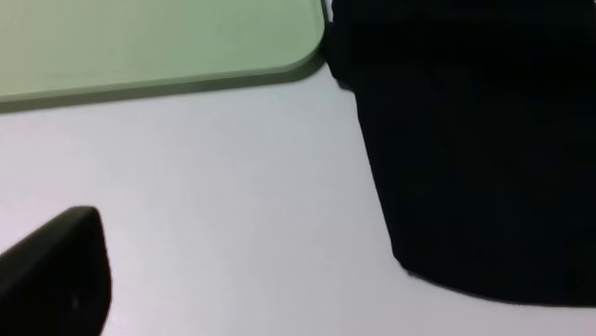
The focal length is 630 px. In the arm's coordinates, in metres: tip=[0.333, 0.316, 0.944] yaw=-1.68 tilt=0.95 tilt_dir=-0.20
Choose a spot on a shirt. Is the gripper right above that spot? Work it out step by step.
Shirt: at (478, 98)
Going straight down, the gripper lands: below the image
Gap right in the image: about 0.117 m
Gap up in the image: about 0.165 m
Image right, in the arm's axes = (cos(yaw), sin(yaw)) = (cos(-1.68), sin(-1.68)) = (-0.109, -0.994)
Image up, in the arm's axes = (-sin(yaw), cos(yaw)) = (0.994, -0.109)
Move = gap right * image right + gap up * image up = 0.117 * (-0.109, -0.994) + 0.165 * (0.994, -0.109) = (0.151, -0.134) m
Target = tip + move = (0.333, 0.316) + (0.151, -0.134) = (0.484, 0.182) m
Distance to move = sqrt(0.151^2 + (-0.134)^2) = 0.202 m
Lined up (within 0.02 m)? 0.202 >= 0.02, so no
